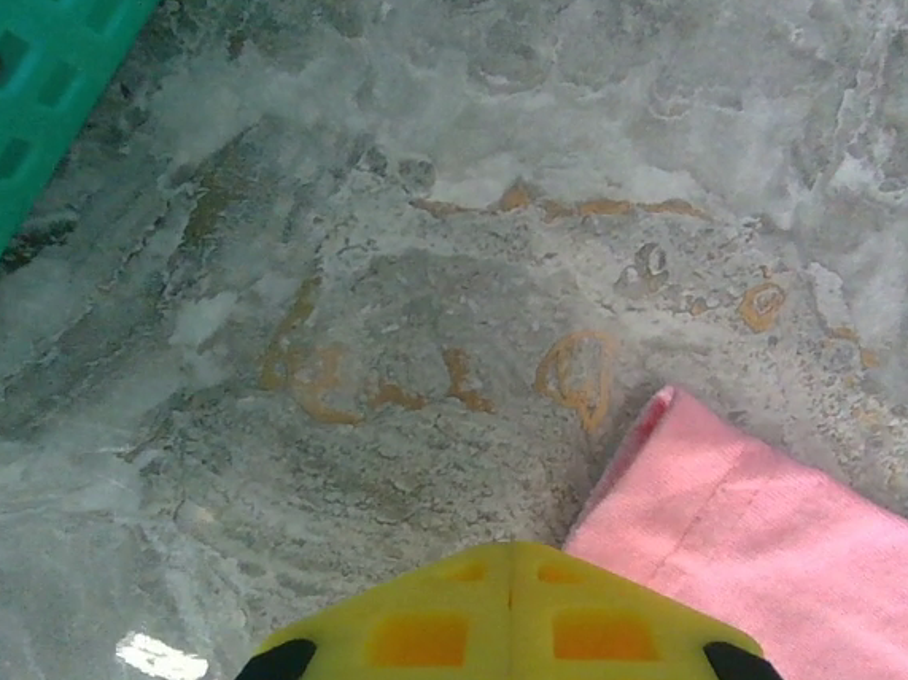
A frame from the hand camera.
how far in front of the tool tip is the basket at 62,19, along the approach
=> 1.9 centimeters
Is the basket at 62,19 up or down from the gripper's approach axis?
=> Up
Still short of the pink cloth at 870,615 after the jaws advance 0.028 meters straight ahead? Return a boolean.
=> False
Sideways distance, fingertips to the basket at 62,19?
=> Left 5.7 centimeters
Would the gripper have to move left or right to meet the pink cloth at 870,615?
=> Right
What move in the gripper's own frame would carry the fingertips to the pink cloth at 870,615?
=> Right 6.6 centimeters; down 2.2 centimeters; forward 1.2 centimeters
